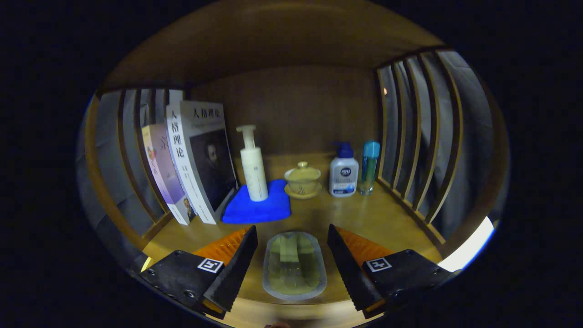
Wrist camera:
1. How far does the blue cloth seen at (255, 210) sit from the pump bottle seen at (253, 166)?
9.4 cm.
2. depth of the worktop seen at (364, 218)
23.6 cm.
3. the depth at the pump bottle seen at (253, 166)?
27.1 cm.
